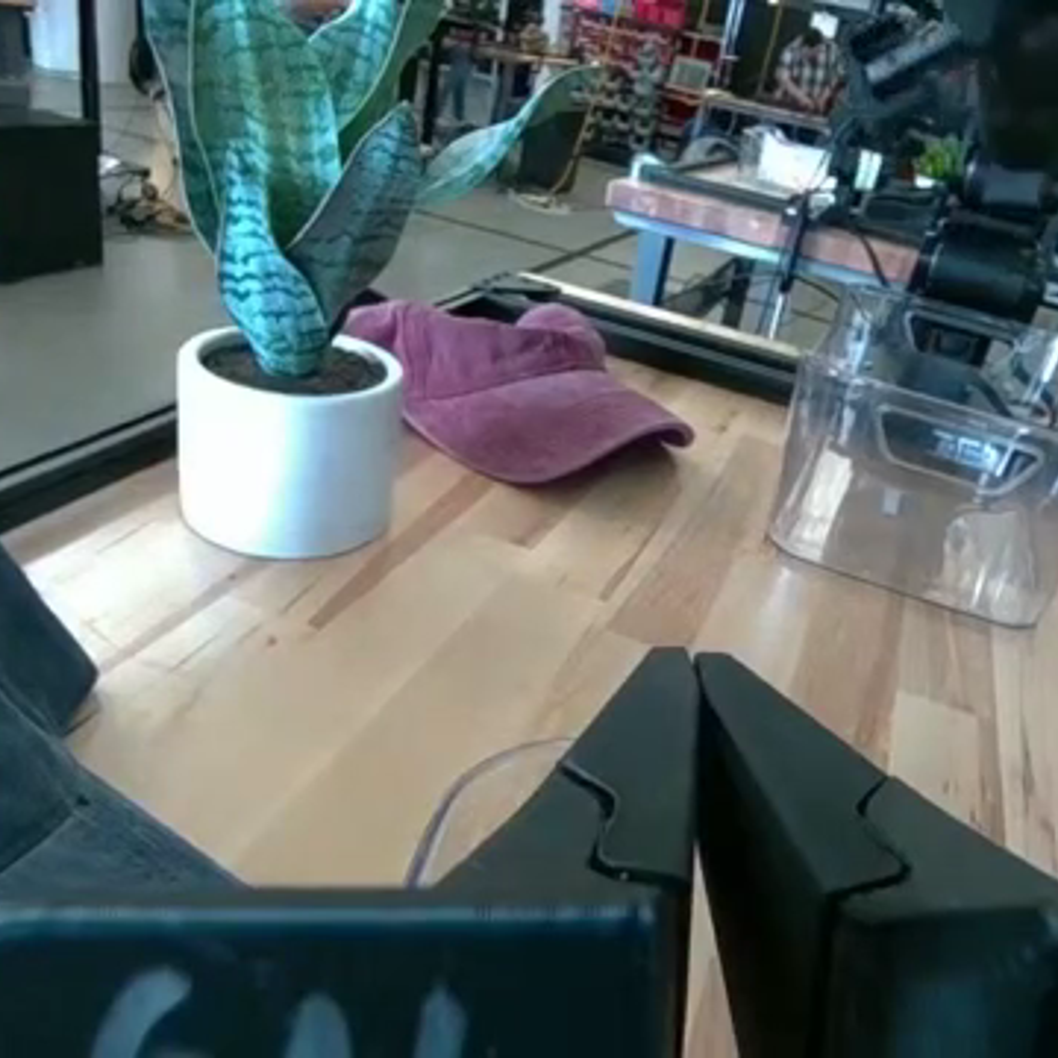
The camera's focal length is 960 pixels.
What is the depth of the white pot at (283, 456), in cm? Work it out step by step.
Actual size: about 9.2 cm
Edges: (180, 443), (398, 443)
Size in the image = 398 - 180 = 218 px
Depth = focal length * actual size / size in the image = 960 * 9.2 / 218 = 40.5 cm
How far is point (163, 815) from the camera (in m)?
0.287
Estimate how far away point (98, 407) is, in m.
2.534
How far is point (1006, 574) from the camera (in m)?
0.482
